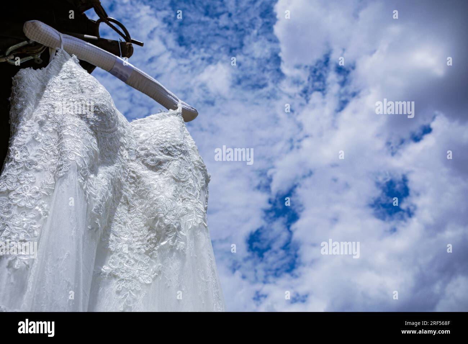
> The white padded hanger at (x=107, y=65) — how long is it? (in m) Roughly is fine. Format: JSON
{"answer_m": 0.38}
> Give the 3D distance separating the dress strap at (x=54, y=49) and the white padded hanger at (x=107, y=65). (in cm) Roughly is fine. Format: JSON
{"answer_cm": 14}
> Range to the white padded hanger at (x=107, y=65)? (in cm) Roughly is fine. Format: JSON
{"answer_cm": 115}
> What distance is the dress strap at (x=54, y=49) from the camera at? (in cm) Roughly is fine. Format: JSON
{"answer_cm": 103}
